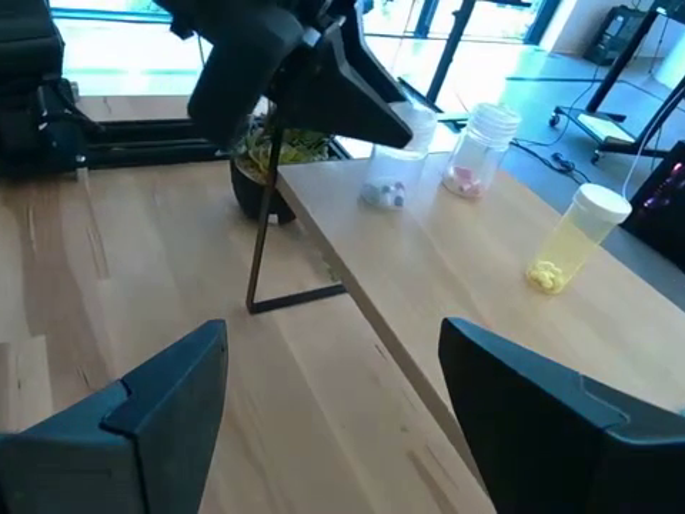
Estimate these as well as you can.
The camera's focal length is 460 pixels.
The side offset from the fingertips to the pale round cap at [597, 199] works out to 141 millimetres to the right.
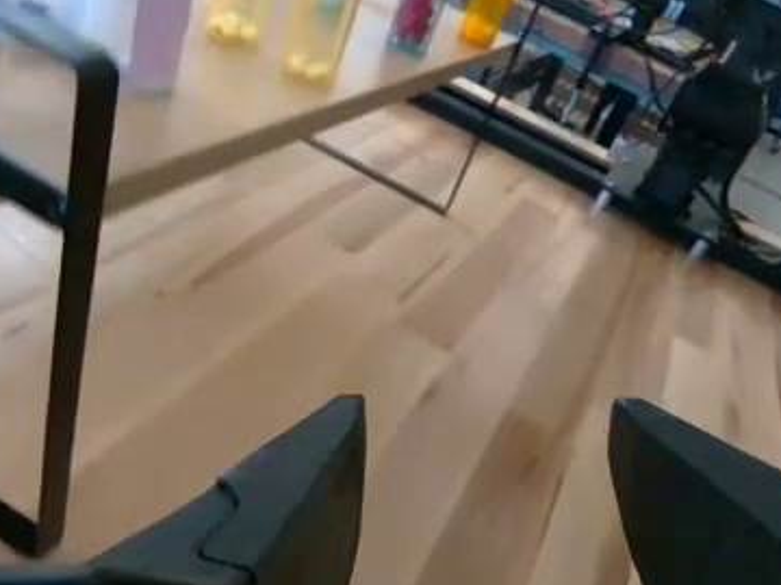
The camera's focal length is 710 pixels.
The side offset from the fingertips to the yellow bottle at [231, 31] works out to 94 millimetres to the left.
